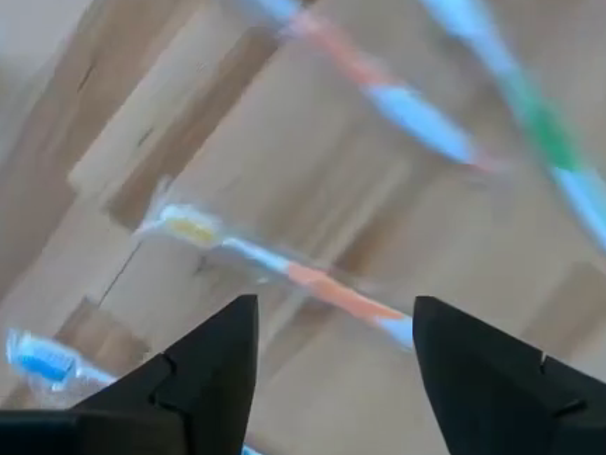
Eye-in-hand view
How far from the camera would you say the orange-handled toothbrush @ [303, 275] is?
around 23.5 cm
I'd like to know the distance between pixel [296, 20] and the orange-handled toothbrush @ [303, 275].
around 12.9 cm
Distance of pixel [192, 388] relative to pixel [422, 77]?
around 21.3 cm
